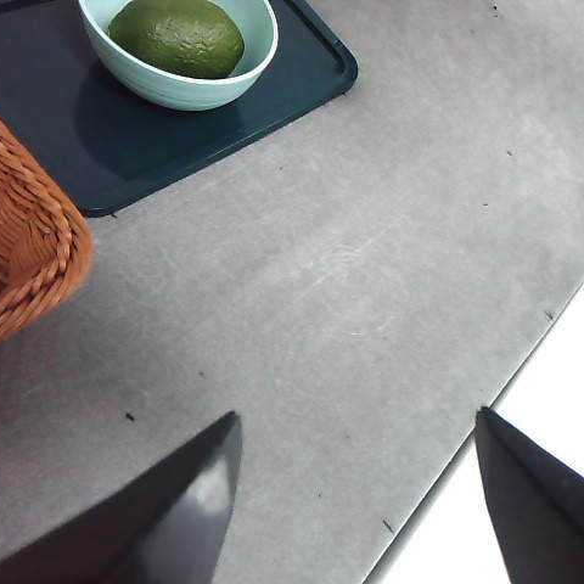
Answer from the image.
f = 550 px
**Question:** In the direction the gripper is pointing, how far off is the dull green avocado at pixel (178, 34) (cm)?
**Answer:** 27 cm.

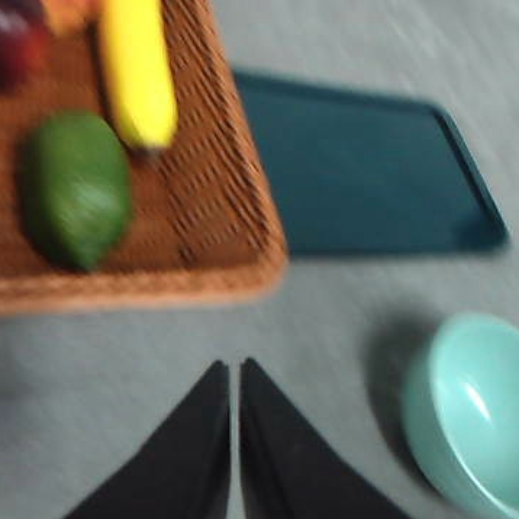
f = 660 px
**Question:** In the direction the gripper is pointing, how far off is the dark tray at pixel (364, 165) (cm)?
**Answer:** 40 cm.

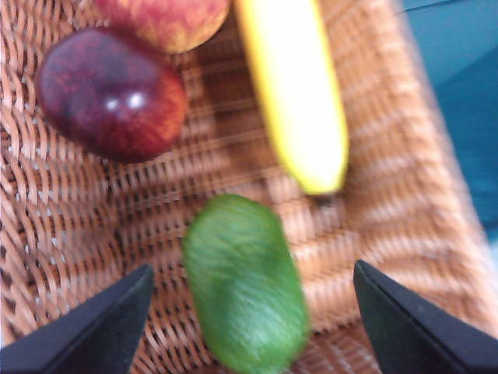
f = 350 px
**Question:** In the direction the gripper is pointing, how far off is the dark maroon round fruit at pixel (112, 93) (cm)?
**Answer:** 5 cm.

